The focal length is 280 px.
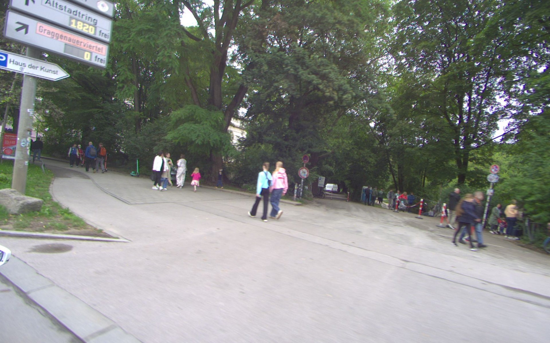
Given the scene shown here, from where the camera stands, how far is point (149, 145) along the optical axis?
1887 cm

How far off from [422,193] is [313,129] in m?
28.4

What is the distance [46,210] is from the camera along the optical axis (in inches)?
225

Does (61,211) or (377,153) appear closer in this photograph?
(61,211)

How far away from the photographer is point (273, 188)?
8.61 m

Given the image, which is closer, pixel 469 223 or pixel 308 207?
pixel 469 223

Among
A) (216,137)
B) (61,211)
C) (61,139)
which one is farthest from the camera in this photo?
(61,139)

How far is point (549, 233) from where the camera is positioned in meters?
9.07

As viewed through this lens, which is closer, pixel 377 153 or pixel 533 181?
pixel 533 181

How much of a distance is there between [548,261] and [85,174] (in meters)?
20.1

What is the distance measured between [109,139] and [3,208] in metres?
18.6

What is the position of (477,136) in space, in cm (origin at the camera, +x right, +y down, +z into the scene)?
(1773, -364, 2490)

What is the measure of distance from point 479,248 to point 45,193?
40.8 ft

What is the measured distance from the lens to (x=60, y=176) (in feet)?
43.6

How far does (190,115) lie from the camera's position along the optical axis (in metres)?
14.1

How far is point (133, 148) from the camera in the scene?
19.5m

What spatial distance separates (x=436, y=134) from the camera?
832 inches

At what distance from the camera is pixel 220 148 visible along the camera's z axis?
16.3m

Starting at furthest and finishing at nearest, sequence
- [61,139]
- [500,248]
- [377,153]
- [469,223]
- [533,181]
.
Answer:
1. [377,153]
2. [61,139]
3. [533,181]
4. [500,248]
5. [469,223]

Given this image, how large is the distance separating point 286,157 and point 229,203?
4.63m

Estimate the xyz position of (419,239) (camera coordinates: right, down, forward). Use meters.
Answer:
(4.25, 1.73, 8.40)

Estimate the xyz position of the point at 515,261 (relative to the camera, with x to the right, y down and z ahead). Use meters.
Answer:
(5.96, 1.96, 7.04)

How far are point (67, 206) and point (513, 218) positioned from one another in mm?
17087
